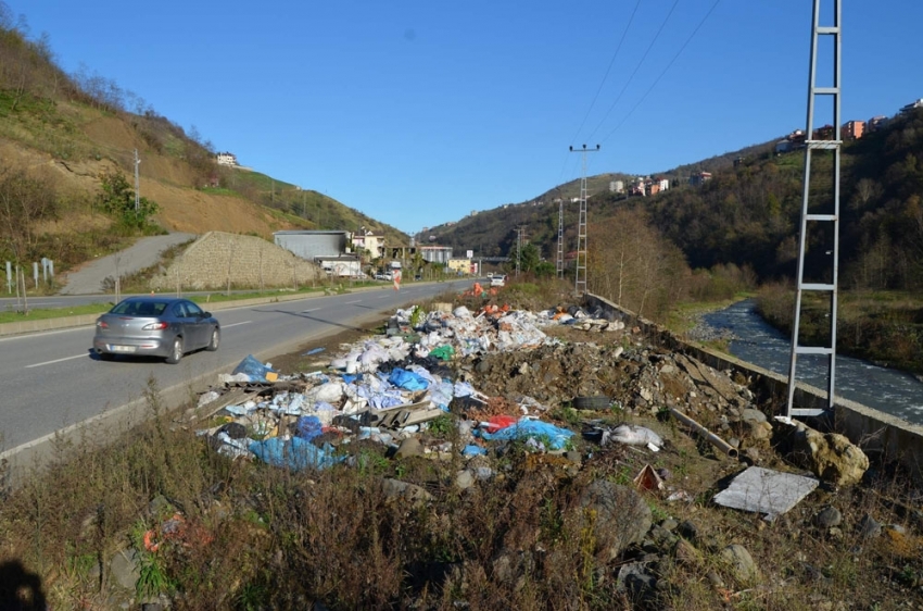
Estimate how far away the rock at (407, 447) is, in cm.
716.8
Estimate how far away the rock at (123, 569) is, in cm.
448.8
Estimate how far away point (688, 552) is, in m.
4.707
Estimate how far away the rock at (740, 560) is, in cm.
470.3
